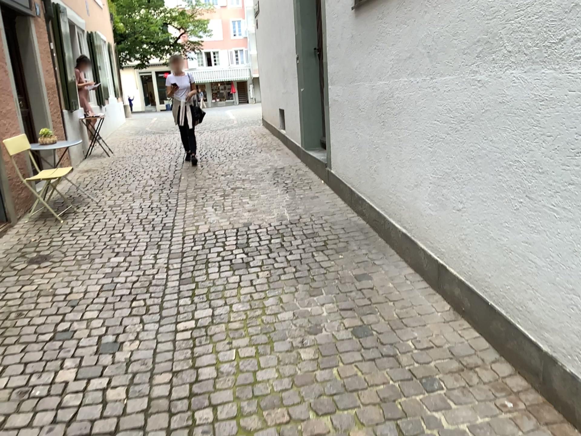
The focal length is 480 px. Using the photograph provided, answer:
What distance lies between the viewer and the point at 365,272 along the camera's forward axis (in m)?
3.16

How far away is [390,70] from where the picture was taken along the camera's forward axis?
3.20 meters

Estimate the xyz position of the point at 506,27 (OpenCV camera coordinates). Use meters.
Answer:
(0.89, -0.77, 1.95)

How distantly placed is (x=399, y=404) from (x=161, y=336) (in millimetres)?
1333

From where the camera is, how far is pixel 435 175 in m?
2.70

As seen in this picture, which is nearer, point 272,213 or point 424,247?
point 424,247

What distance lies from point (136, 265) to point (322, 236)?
1.45 meters

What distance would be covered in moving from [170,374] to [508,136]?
1.84 meters

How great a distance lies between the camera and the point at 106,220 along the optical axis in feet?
15.6

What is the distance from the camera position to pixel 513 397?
1928mm

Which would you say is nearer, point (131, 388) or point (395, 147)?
point (131, 388)

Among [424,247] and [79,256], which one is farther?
[79,256]

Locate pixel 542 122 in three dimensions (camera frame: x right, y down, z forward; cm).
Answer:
(94, -35, 178)

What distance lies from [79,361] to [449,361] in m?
1.80

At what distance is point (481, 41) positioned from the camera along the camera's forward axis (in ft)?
6.98

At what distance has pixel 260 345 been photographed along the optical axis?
2.45 meters

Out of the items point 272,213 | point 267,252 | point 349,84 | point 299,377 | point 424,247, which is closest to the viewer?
point 299,377

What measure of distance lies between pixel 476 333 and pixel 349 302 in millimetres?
715

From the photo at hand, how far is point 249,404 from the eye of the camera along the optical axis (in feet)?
6.66

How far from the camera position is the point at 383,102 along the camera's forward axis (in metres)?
3.40

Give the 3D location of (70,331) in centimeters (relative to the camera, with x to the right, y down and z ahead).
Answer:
(-121, 64, 272)

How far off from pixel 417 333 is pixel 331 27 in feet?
10.8

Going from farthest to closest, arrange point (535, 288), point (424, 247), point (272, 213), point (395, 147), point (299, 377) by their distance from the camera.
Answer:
point (272, 213), point (395, 147), point (424, 247), point (299, 377), point (535, 288)
